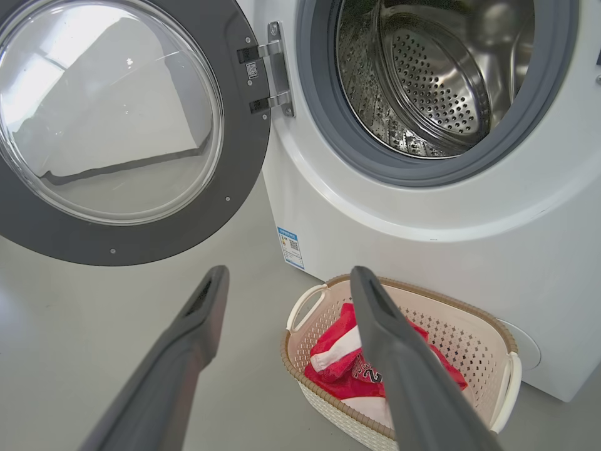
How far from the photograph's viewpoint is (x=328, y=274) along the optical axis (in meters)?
0.70

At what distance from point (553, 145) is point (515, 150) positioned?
0.04m

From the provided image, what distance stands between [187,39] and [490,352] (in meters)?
0.62

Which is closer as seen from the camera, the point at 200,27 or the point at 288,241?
the point at 200,27

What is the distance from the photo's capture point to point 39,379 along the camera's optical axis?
623 millimetres

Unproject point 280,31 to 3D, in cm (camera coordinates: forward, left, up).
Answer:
(49.4, 3.3, 29.7)

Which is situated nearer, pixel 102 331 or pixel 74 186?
pixel 74 186

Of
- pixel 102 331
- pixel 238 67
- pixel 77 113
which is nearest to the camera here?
pixel 77 113

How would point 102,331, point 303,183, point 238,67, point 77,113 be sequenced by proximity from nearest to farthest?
point 77,113, point 238,67, point 303,183, point 102,331

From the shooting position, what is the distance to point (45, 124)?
1.239 feet

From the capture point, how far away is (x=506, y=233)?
1.274ft

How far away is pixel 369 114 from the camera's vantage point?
0.75 m

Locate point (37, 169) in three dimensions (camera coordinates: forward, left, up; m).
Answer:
(0.388, 0.350, 0.076)

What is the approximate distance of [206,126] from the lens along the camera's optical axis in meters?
0.49

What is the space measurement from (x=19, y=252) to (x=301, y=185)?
1289mm

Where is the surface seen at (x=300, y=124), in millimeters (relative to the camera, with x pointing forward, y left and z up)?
(560, 1, 176)

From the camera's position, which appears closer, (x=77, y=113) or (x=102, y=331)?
(x=77, y=113)

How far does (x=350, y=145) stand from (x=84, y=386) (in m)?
0.73

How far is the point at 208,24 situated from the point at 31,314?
3.084ft

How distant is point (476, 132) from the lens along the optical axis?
710mm

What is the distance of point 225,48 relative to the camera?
18.09 inches

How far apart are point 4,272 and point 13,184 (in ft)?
3.34

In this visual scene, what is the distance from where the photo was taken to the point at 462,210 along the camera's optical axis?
43.4 cm
